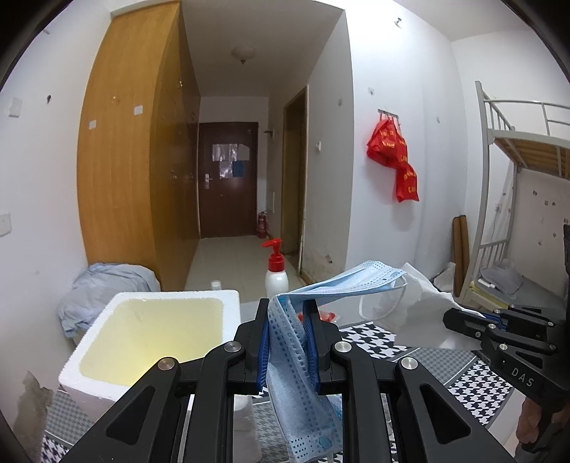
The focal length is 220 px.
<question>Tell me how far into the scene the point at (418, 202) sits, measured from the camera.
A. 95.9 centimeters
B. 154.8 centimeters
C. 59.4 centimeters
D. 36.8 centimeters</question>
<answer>B.</answer>
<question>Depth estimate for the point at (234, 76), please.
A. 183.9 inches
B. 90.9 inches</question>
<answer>B.</answer>
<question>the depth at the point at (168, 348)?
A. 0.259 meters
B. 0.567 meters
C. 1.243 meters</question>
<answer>A.</answer>
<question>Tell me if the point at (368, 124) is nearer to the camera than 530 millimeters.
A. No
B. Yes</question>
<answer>A.</answer>
